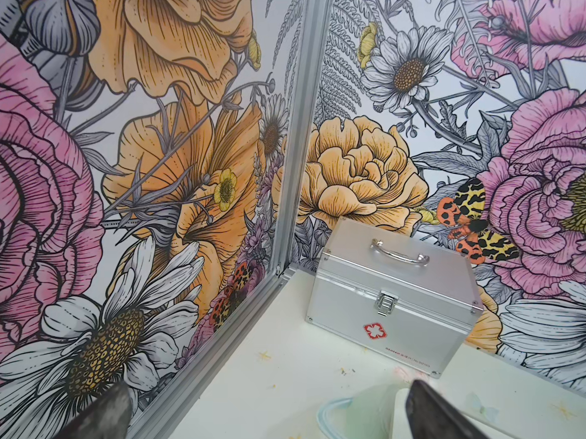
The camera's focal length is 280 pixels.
Lateral shift needed to align the end effector with the silver case seen at [429, 321], in inches?
=> 10.0 in to the right, roughly.
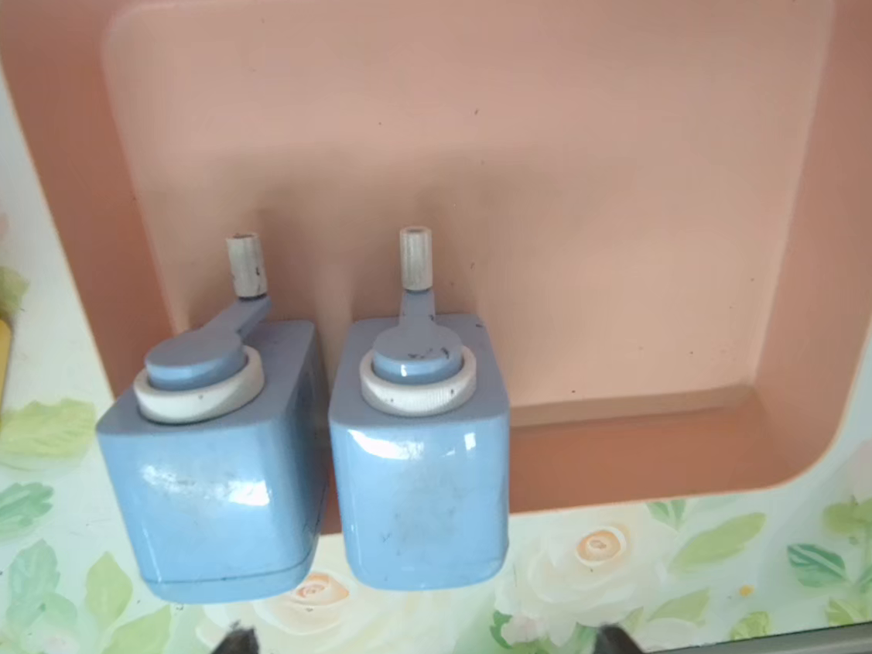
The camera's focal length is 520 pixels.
Lateral shift needed to align the end effector with the light blue pencil sharpener seen at [420, 408], in inches?
=> 0.1 in to the left, roughly.
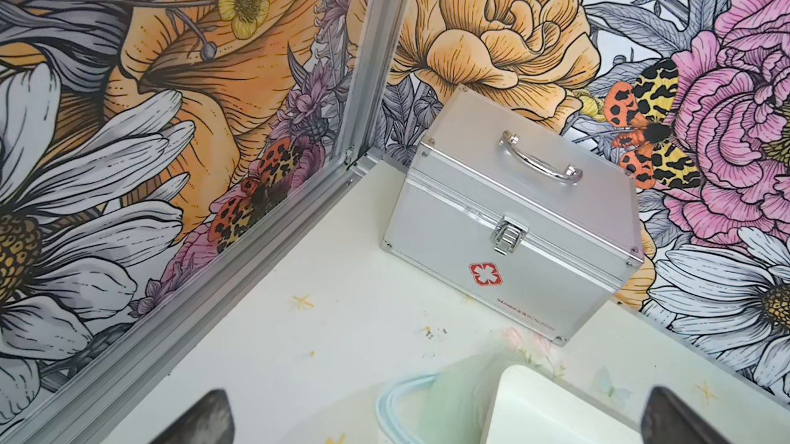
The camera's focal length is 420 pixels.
Lateral shift needed to align the end effector with the silver case seen at [470, 188], in inches?
=> 1.1 in to the right, roughly.
